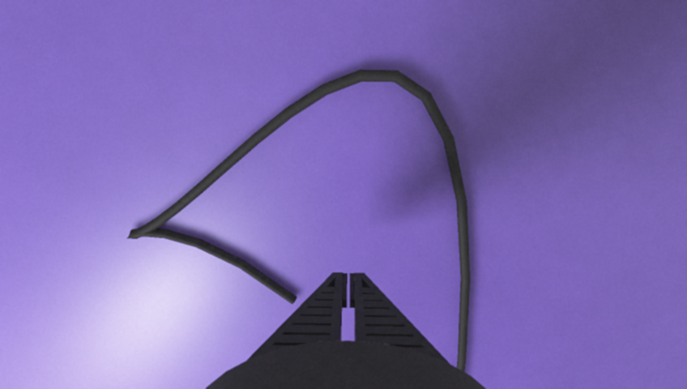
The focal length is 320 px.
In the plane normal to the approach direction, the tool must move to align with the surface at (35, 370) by 8.2 in left and 4.0 in down.
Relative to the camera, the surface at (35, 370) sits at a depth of 8.5 in.
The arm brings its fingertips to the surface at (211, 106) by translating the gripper 2.4 in left, 2.8 in up and 1.0 in forward.
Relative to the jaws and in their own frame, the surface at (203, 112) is 2.6 in left, 2.7 in up and 1.0 in forward.
